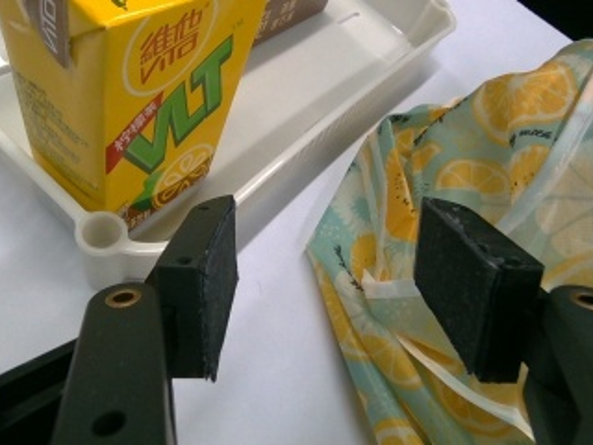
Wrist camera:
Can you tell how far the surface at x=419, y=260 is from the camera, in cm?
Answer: 11 cm
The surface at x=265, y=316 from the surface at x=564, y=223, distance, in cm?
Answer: 12 cm
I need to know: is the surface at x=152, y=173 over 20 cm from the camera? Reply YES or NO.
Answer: NO
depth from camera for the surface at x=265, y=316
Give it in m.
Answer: 0.18 m
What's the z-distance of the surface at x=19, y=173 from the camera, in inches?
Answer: 7 in
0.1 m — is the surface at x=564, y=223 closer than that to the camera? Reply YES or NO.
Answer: NO
